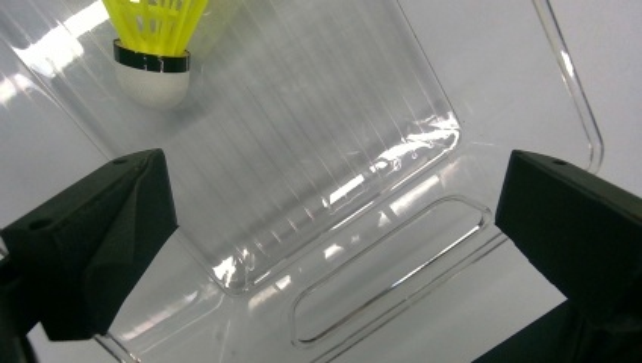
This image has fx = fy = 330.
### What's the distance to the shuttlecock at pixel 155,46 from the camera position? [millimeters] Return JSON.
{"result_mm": 119}

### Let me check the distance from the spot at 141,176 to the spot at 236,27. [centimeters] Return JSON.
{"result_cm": 10.0}

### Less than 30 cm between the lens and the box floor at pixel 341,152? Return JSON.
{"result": true}

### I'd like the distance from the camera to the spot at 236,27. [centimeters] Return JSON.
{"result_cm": 14.7}

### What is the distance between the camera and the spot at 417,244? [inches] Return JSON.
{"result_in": 7.4}

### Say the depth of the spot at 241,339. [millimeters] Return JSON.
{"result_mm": 185}

